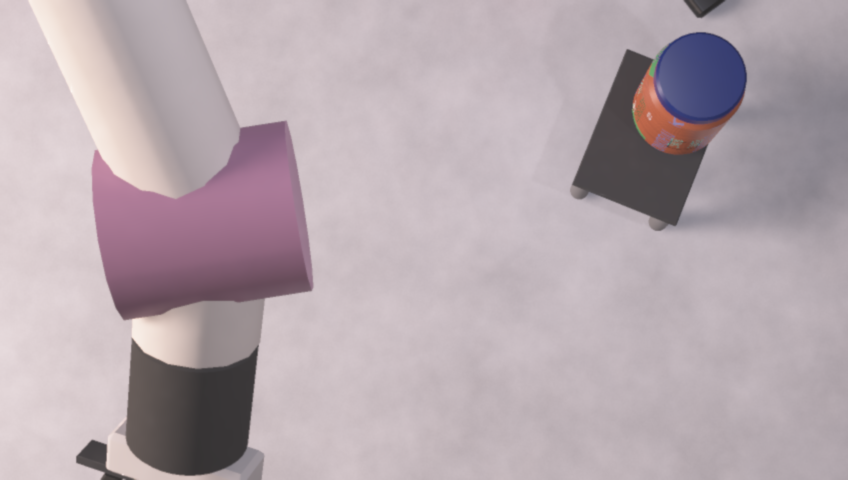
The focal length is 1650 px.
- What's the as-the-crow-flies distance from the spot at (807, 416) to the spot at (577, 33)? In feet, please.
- My estimate is 1 ft.
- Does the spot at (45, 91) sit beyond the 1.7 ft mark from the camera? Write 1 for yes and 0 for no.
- 1
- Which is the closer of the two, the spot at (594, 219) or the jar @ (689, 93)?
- The jar @ (689, 93).
